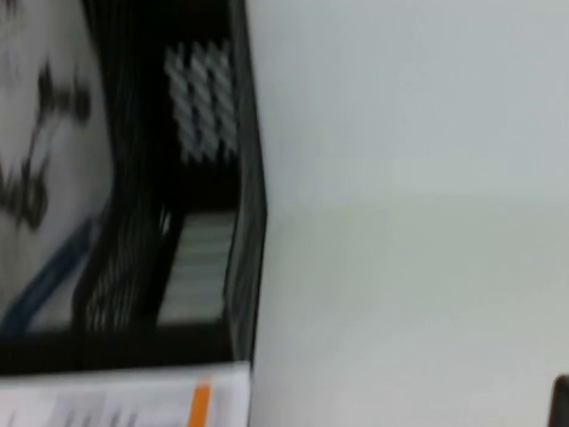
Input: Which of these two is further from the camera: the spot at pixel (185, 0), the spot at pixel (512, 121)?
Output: The spot at pixel (512, 121)
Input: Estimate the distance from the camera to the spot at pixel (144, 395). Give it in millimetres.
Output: 355 millimetres
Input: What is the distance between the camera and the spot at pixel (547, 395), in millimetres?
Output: 443 millimetres
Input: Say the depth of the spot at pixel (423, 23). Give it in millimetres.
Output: 582 millimetres
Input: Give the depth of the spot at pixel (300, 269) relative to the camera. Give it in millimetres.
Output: 561 millimetres
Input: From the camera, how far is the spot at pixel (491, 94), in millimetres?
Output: 610 millimetres
